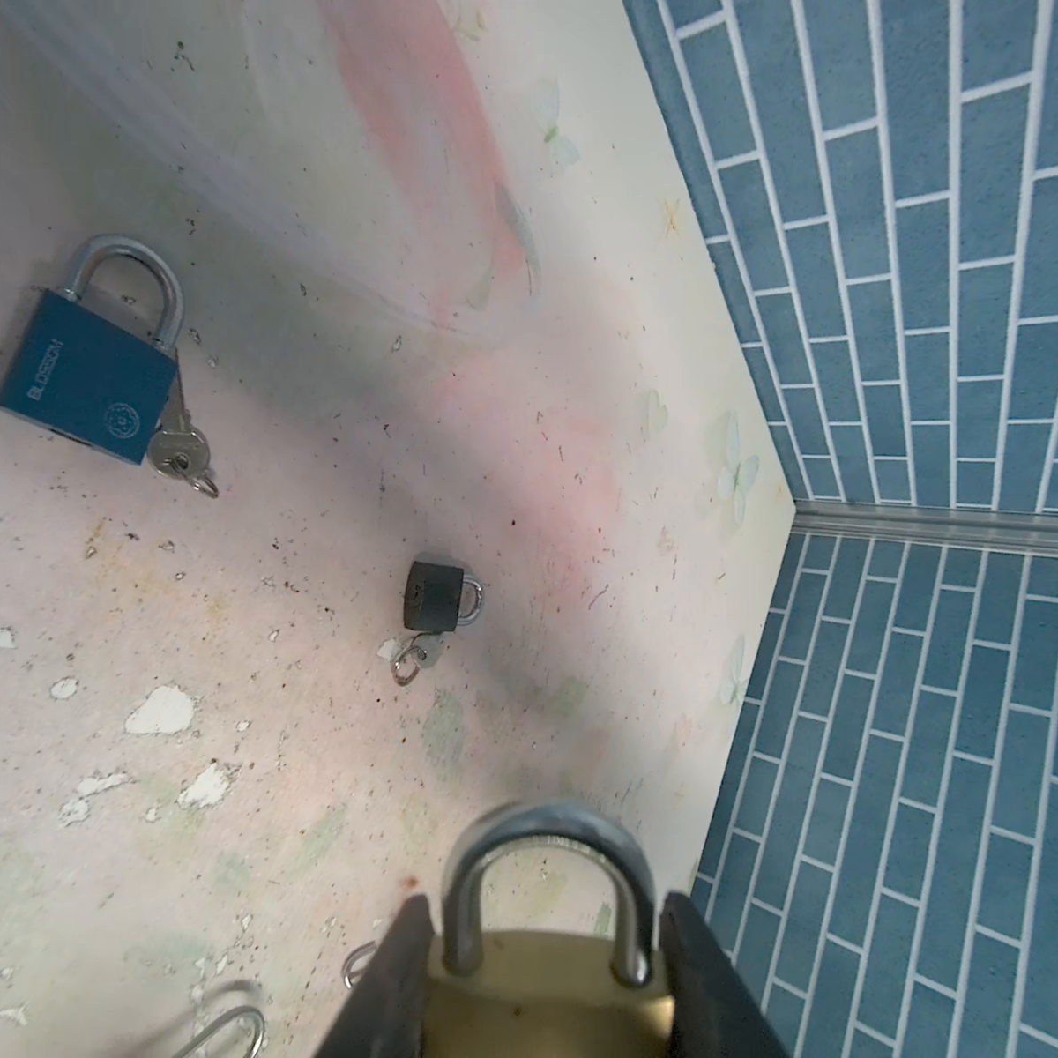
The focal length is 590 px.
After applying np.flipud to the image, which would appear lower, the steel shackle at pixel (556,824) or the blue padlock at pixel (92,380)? the blue padlock
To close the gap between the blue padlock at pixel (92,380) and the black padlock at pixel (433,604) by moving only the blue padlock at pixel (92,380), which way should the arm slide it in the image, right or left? right
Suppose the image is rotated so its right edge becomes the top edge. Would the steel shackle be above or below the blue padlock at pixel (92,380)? above
